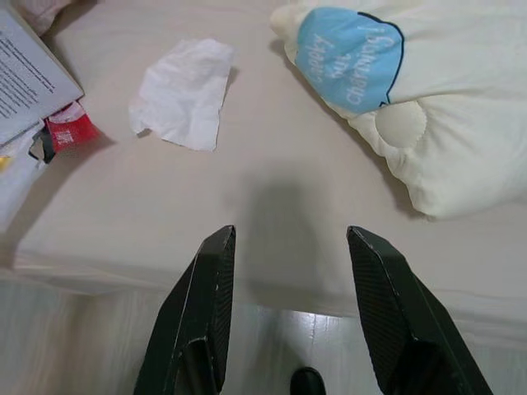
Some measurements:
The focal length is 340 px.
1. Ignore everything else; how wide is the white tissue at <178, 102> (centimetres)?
7.6 cm.
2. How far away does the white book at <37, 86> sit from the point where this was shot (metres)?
0.296 m.
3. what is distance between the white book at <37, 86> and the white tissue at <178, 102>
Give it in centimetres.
12.4 cm.
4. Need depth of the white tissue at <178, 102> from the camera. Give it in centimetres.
30.3 cm.
